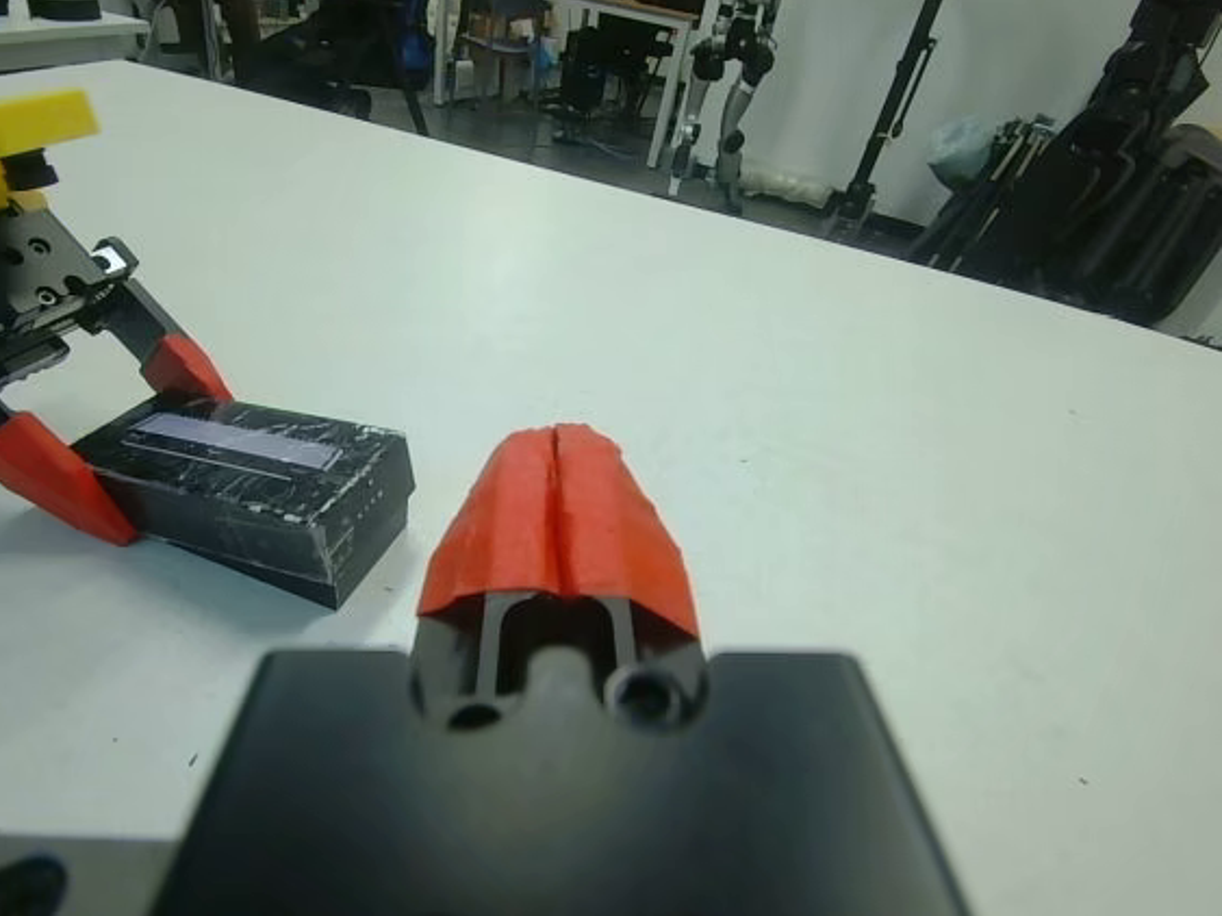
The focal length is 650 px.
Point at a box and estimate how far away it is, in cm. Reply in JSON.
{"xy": [289, 498], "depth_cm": 20.4}
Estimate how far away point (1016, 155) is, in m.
2.283
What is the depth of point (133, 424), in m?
0.236
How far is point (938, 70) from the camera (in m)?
2.611
